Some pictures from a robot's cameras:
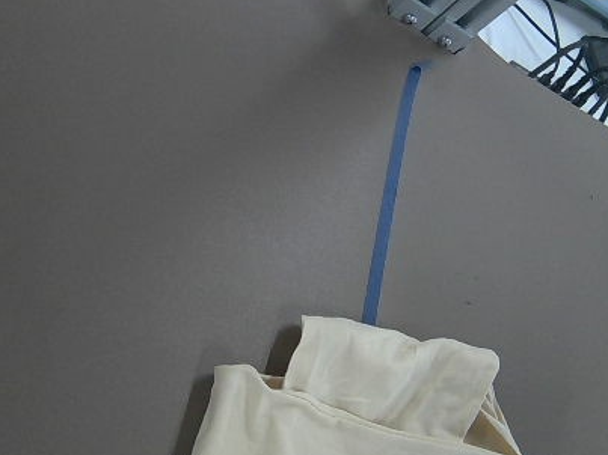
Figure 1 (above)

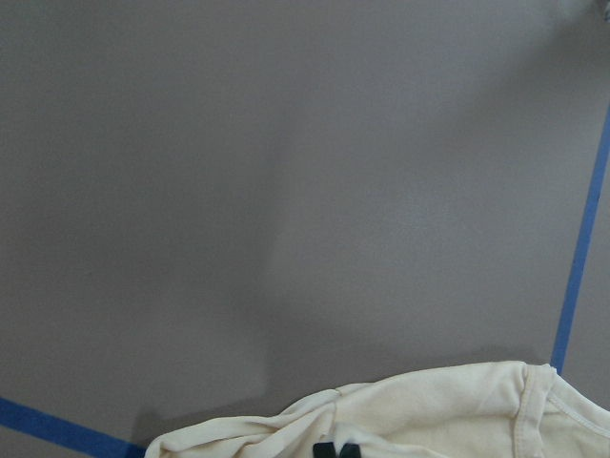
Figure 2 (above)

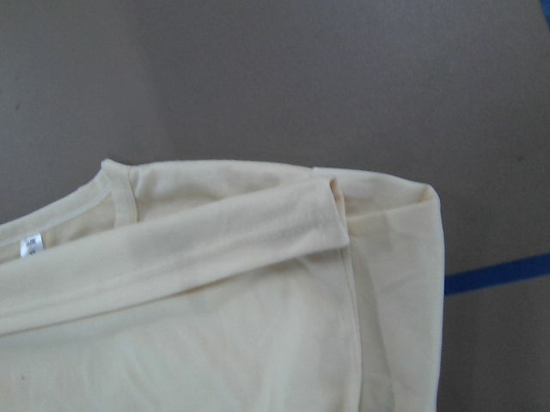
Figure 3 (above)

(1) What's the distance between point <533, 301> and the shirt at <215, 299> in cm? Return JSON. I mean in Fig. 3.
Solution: {"value_cm": 16.4}
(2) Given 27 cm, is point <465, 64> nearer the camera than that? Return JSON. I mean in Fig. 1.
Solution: {"value": false}
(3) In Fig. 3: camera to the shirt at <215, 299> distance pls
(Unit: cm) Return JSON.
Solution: {"value_cm": 23.0}
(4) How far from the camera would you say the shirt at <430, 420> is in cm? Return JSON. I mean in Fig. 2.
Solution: {"value_cm": 23.6}
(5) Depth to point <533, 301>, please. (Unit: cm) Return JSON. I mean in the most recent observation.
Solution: {"value_cm": 19.0}
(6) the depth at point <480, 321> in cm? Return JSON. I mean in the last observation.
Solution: {"value_cm": 19.6}
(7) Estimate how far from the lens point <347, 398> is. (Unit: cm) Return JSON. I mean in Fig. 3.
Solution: {"value_cm": 21.1}
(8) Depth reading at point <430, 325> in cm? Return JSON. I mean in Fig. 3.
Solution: {"value_cm": 19.7}
